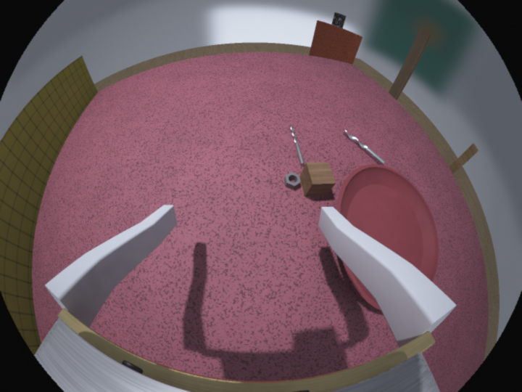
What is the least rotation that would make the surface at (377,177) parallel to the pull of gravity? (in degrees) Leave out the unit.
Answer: 52
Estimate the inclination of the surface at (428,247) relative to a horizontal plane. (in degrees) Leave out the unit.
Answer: 38
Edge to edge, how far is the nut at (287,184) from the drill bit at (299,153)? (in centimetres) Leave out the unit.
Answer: 2
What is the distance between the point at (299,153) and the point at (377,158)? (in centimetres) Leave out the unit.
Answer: 13
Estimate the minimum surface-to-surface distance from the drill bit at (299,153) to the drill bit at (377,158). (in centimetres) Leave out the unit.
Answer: 9
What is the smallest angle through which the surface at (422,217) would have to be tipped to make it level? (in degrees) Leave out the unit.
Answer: 38
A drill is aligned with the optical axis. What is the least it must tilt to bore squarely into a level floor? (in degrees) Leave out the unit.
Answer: 28
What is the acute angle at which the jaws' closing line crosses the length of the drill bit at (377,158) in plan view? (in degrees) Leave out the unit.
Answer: 44
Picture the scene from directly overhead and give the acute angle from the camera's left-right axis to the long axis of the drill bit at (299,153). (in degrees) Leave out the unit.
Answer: 85
